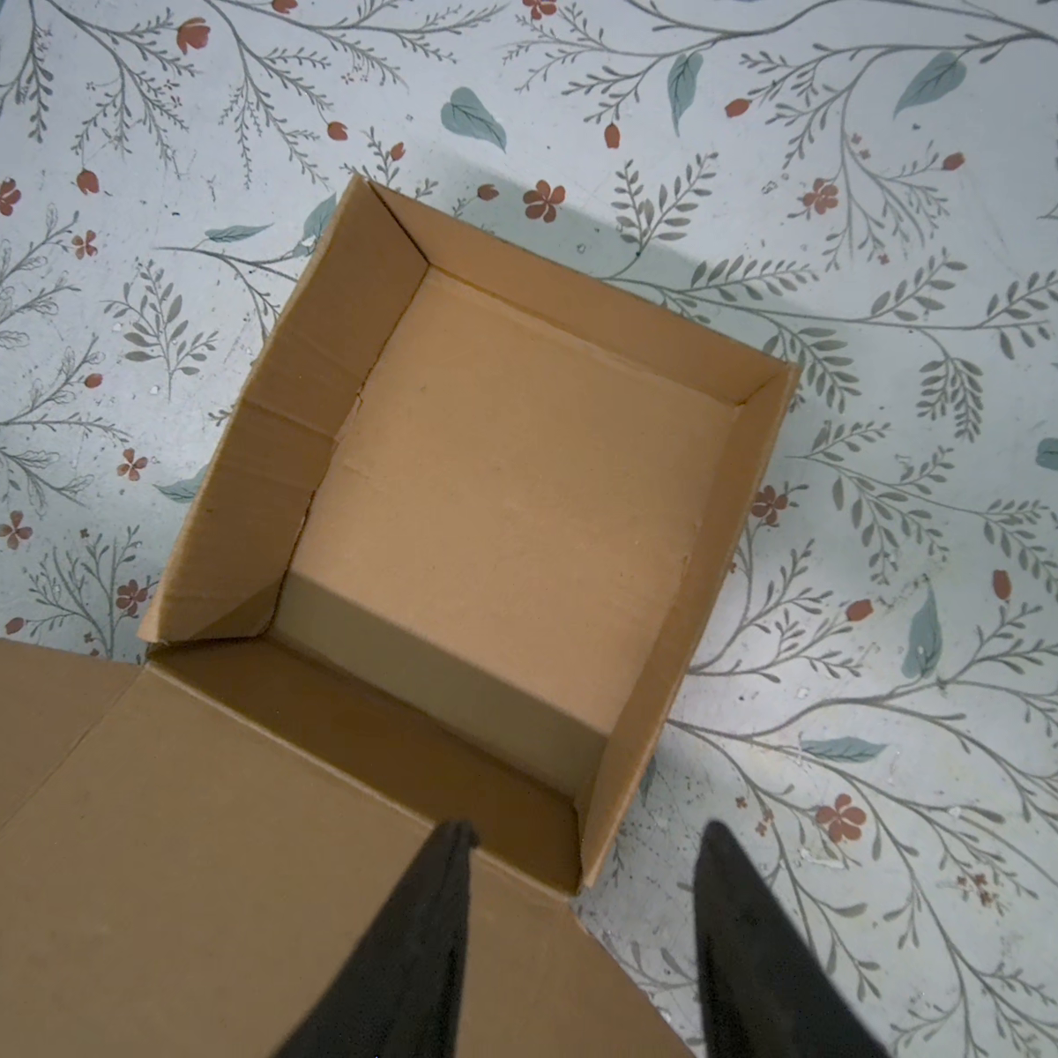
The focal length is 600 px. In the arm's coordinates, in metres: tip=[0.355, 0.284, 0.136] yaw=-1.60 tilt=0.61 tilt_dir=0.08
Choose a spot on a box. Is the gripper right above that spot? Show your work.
Box: at (93, 857)
Spot straight below the gripper: (601, 714)
Error right in the image ≈ -0.115 m
Error up in the image ≈ -0.017 m
Image right, in the arm's axes = (cos(yaw), sin(yaw)) = (cos(-1.60), sin(-1.60)) = (-0.029, -1.000)
Image up, in the arm's axes = (-sin(yaw), cos(yaw)) = (1.000, -0.029)
Move = error right × image right + error up × image up = -0.115 × (-0.029, -1.000) + (-0.017) × (1.000, -0.029) = (-0.014, 0.115) m
New position = tip + move = (0.355, 0.284) + (-0.014, 0.115) = (0.341, 0.399) m
Length of the move = √((-0.014)² + 0.115²) = 0.116 m
Lined up (within 0.02 m)? 0.116 ≥ 0.02, so no
